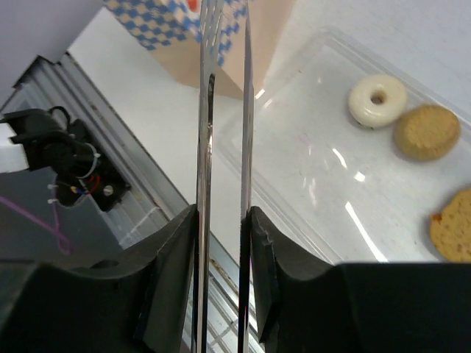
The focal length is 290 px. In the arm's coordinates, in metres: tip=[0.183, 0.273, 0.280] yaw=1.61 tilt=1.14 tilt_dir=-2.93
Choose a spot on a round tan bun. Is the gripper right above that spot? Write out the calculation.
Round tan bun: at (427, 132)
Where the gripper would land: (297, 233)
Offset right in the picture: about 0.157 m
Offset up in the picture: about 0.111 m
Picture right, in the arm's axes = (cos(yaw), sin(yaw)) = (cos(1.61), sin(1.61)) = (-0.039, 0.999)
Picture up, in the arm's axes = (-sin(yaw), cos(yaw)) = (-0.999, -0.039)
Move = offset right * picture right + offset up * picture up = 0.157 * (-0.039, 0.999) + 0.111 * (-0.999, -0.039) = (-0.117, 0.153) m
Goal = tip + move = (0.183, 0.273) + (-0.117, 0.153) = (0.066, 0.426) m
Length of the move = sqrt((-0.117)^2 + 0.153^2) = 0.193 m
Lined up (within 0.02 m)? 0.193 >= 0.02, so no
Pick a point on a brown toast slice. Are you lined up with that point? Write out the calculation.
Brown toast slice: at (452, 235)
Where the gripper would land: (297, 233)
Offset right in the picture: about 0.173 m
Offset up in the picture: about -0.004 m
Picture right, in the arm's axes = (cos(yaw), sin(yaw)) = (cos(1.61), sin(1.61)) = (-0.039, 0.999)
Picture up, in the arm's axes = (-sin(yaw), cos(yaw)) = (-0.999, -0.039)
Move = offset right * picture right + offset up * picture up = 0.173 * (-0.039, 0.999) + (-0.004) * (-0.999, -0.039) = (-0.003, 0.173) m
Goal = tip + move = (0.183, 0.273) + (-0.003, 0.173) = (0.180, 0.446) m
Length of the move = sqrt((-0.003)^2 + 0.173^2) = 0.173 m
Lined up (within 0.02 m)? 0.173 >= 0.02, so no
